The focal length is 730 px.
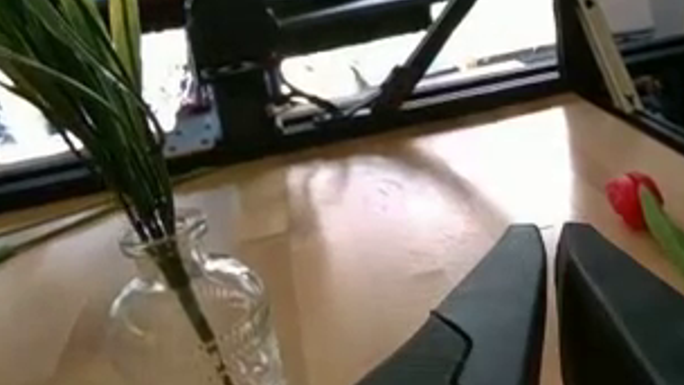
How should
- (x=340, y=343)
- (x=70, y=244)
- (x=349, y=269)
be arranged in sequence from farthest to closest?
(x=70, y=244) > (x=349, y=269) > (x=340, y=343)

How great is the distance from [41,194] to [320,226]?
1.065ft

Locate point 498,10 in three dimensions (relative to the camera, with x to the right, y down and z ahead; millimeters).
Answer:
(180, -211, 817)

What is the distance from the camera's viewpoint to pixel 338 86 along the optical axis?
0.832 m

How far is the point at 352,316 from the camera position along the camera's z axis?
18.20 inches

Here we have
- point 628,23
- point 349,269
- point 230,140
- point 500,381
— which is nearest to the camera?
point 500,381

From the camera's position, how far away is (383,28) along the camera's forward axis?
1.169 m

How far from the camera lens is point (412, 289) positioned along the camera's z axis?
1.567ft

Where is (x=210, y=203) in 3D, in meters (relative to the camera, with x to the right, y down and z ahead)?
(-0.111, 0.008, 0.675)

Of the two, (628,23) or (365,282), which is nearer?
(365,282)

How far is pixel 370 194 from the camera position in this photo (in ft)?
2.067

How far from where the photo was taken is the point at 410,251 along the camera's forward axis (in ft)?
1.714

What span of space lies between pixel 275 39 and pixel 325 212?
0.210m

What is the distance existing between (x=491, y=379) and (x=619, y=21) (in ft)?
11.731

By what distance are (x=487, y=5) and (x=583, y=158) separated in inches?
10.95

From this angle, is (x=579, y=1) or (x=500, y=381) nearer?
(x=500, y=381)

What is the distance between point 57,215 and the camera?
72.0 centimetres

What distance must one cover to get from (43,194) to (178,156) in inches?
5.10

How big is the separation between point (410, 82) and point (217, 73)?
0.638 feet

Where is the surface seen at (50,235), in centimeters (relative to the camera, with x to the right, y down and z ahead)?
(-23.9, 3.3, 67.6)

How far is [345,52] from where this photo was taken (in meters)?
1.175

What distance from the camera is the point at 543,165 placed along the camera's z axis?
61.4 cm

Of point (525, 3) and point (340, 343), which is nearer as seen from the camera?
point (340, 343)
